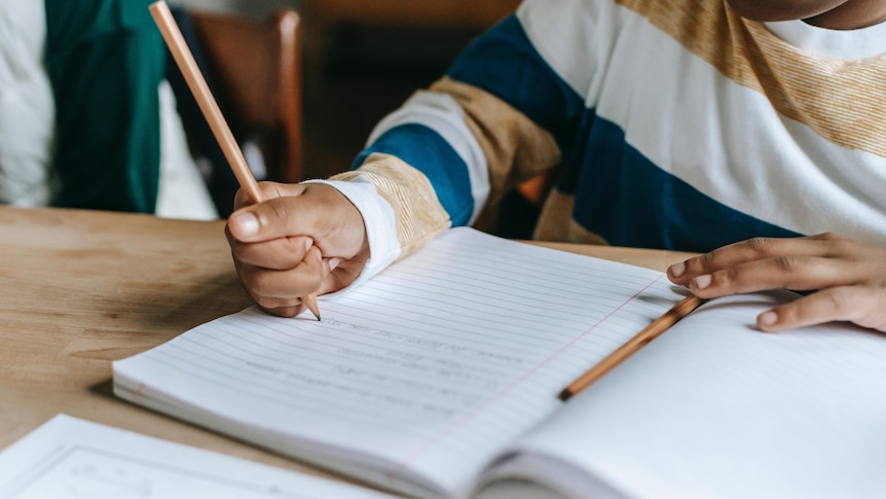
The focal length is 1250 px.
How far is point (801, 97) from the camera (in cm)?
77.5
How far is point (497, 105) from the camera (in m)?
0.869
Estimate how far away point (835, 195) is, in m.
0.776
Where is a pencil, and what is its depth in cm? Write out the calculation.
Position in the image: (632, 345)
Endpoints: (559, 398), (699, 297)
Span in the image = √((699 − 559)² + (398 − 297)²) = 173 px
Actual span ≈ 8.3 cm
Distance = focal length × actual span ÷ span in the image = 1250 × 8.3 ÷ 173 = 60.0 cm
